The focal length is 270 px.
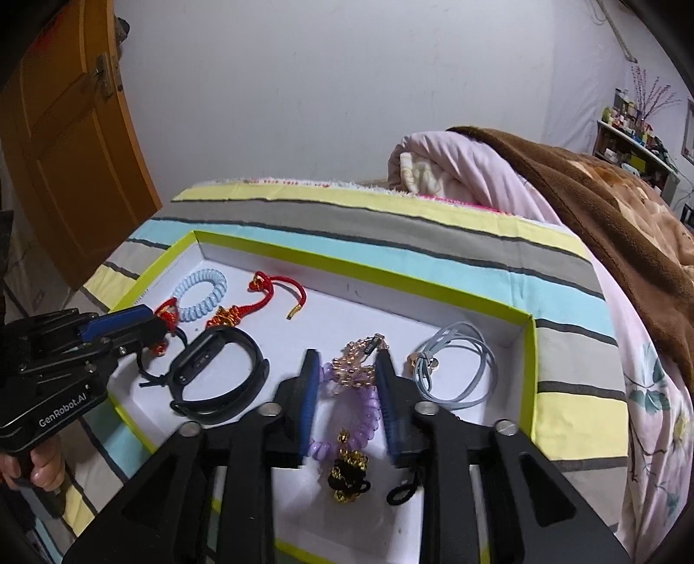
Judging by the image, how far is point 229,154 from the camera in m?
1.009

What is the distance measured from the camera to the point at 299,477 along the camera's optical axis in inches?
4.26

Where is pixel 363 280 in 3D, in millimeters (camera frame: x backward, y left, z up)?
(-169, -12, 7)

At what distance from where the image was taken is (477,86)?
87.9 cm

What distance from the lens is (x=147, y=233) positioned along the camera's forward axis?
0.945 ft

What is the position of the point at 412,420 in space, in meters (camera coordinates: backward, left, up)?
(-0.074, -0.021, -0.040)

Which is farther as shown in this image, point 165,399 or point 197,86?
point 197,86

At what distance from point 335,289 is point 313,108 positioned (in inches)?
42.27

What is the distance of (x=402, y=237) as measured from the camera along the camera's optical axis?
0.229 meters

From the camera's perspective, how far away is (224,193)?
12.97 inches

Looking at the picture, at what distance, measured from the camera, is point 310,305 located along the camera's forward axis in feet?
0.600

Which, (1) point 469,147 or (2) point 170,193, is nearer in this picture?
(1) point 469,147

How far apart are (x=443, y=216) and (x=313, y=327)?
0.174 m

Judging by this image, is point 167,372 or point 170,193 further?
point 170,193

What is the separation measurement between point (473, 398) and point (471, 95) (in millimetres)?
1377

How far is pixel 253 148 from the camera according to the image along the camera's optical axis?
39.91 inches

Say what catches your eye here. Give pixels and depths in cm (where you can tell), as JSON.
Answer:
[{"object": "purple coil bracelet", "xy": [351, 416]}, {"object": "dark gold-trimmed charm", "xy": [347, 477], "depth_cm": 9.5}, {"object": "gold chain", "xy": [358, 365]}]

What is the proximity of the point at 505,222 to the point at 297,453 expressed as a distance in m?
0.278
